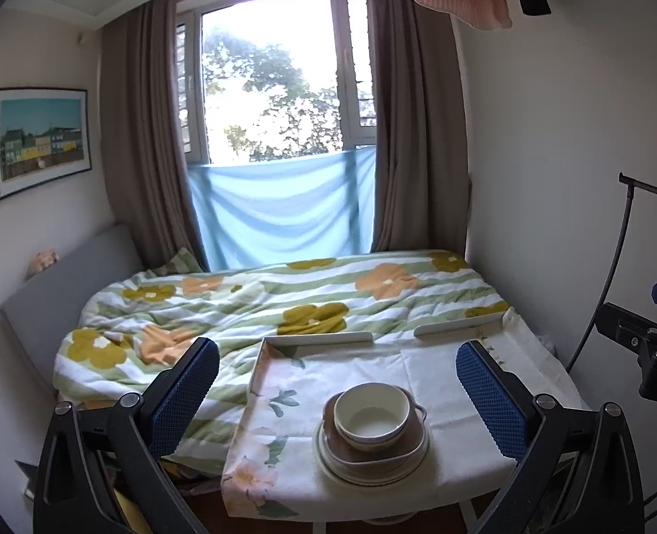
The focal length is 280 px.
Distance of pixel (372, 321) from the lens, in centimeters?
About 97.0cm
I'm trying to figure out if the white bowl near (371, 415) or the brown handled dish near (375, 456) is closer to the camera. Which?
The brown handled dish
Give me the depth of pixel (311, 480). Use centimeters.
About 33.7cm
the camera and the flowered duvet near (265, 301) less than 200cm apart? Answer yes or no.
Yes
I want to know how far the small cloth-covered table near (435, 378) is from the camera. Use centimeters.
About 50.5cm
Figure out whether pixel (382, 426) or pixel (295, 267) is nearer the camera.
Pixel (382, 426)
